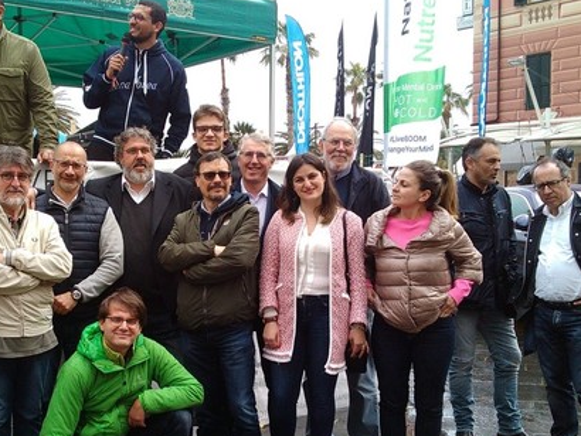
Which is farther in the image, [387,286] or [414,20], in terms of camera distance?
[414,20]

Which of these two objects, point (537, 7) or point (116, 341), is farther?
point (537, 7)

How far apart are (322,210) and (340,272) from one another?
34cm

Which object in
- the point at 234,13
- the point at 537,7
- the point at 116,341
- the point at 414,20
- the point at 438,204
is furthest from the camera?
the point at 537,7

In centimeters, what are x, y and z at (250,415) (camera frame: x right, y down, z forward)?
(-21, 102, 408)

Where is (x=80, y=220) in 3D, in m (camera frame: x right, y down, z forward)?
(-1.08, 0.01, 4.05)

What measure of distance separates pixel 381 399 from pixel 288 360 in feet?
2.04

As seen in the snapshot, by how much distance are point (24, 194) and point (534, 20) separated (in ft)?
77.1

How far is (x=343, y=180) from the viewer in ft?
15.6

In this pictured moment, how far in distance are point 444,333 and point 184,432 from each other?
1.44 m

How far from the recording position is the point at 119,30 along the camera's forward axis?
31.2ft

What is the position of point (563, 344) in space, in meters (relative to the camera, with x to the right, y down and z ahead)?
(1.59, 0.75, 4.85)

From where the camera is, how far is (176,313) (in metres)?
4.21

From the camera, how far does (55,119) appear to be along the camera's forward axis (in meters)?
4.98

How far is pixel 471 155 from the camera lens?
5.05 metres

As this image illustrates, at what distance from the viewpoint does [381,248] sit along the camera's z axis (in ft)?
14.0

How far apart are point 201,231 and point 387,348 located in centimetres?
117

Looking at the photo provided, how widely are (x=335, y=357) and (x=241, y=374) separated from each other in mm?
487

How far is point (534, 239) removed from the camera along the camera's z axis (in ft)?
16.2

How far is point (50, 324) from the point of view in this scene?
3.76 metres

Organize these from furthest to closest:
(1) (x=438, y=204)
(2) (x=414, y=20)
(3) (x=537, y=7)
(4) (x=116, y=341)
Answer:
(3) (x=537, y=7), (2) (x=414, y=20), (1) (x=438, y=204), (4) (x=116, y=341)

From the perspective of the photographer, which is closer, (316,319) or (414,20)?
(316,319)

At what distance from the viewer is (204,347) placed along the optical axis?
162 inches
